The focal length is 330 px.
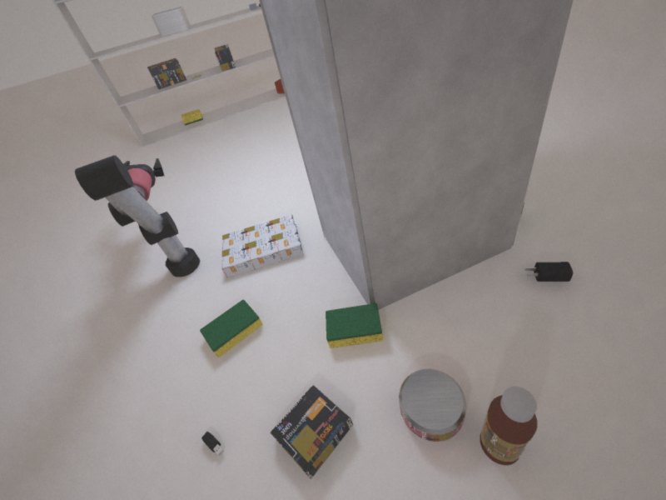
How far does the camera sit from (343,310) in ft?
1.876

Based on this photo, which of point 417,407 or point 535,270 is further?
point 535,270

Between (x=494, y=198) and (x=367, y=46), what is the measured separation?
0.328m

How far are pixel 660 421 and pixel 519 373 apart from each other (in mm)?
152

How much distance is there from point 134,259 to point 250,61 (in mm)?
1056

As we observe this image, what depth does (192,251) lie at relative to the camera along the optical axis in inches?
30.18

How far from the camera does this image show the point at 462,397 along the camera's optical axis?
1.406ft

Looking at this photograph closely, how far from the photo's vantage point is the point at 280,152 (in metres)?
1.141

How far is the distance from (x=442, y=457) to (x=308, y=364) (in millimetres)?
229

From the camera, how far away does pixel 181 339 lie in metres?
0.629

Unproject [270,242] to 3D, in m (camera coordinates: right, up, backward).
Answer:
(-0.141, 0.016, -0.742)

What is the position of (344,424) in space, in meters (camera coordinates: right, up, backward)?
(0.015, -0.231, -0.439)

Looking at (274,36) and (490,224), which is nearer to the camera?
(274,36)

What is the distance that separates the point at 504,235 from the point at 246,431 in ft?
1.774

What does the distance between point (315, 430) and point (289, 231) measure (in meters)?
0.433

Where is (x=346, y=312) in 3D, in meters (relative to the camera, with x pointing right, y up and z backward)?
(0.023, -0.107, -0.567)

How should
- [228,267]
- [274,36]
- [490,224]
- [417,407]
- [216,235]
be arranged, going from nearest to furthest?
1. [417,407]
2. [274,36]
3. [490,224]
4. [228,267]
5. [216,235]

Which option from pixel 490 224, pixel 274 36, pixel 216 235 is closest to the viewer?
pixel 274 36

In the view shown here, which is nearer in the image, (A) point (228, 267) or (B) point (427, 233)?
(B) point (427, 233)

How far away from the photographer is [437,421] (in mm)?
414

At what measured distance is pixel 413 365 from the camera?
0.508 meters

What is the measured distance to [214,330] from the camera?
596mm

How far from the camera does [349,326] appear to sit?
1.793 ft
